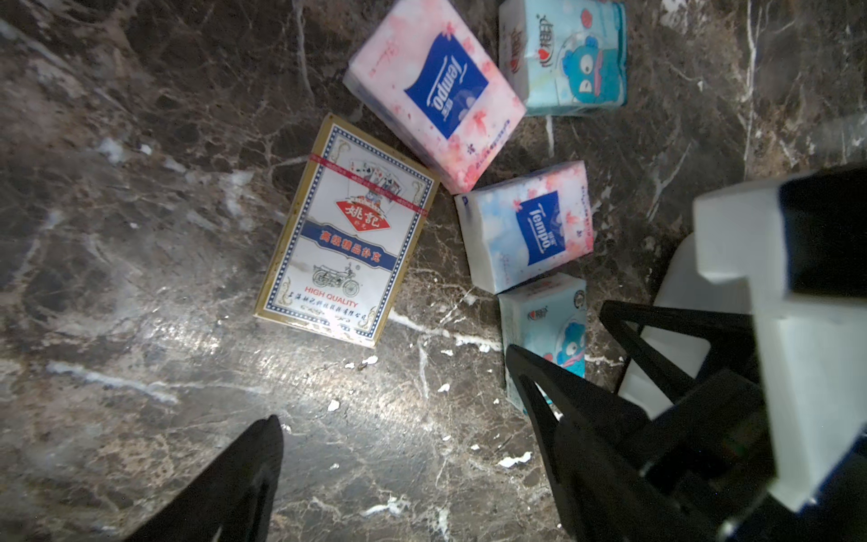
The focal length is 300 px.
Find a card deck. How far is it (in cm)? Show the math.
Location: (347, 230)
Edge pixels: (314, 332), (383, 144)
Span in the image = sqrt((383 - 314)^2 + (332 - 144)^2) = 200 px
Physical span: about 8.7 cm
Distance = focal length * physical span / span in the image = 300 * 8.7 / 200 = 13.1 cm
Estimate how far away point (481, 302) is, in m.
0.196
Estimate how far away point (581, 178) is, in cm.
17.3
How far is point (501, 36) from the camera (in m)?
0.165
